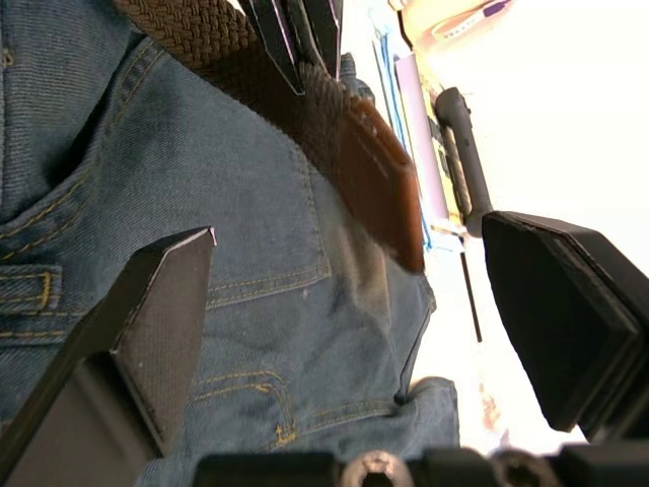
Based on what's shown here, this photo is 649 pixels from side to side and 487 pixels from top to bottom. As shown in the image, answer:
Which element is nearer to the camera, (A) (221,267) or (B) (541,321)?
(B) (541,321)

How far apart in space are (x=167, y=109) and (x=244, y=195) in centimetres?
5.6

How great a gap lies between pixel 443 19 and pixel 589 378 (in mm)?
745

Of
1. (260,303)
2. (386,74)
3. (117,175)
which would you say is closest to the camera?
(117,175)

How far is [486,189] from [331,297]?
1.287 feet

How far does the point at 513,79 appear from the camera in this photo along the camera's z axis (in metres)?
0.66

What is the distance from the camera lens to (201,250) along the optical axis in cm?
9.8

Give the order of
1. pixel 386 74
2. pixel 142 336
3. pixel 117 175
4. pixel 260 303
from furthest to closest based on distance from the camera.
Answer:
pixel 386 74 → pixel 260 303 → pixel 117 175 → pixel 142 336

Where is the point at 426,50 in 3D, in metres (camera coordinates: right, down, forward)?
(0.179, -0.332, 0.684)

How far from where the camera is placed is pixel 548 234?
74mm

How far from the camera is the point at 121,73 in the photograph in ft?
0.55

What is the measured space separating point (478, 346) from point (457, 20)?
0.53m

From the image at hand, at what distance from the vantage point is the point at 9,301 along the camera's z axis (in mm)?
111

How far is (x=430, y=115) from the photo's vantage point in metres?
0.57

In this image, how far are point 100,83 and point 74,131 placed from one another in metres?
0.03

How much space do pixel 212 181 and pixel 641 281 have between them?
174mm

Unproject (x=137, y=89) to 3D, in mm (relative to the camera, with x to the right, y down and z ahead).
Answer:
(-81, -66, 171)

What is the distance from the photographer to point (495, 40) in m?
0.65

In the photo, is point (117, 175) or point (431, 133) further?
point (431, 133)

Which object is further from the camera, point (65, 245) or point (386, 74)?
point (386, 74)

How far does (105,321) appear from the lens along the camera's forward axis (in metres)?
0.06

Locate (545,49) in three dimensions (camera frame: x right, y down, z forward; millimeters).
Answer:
(361, -312, 636)

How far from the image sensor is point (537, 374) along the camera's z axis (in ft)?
0.24
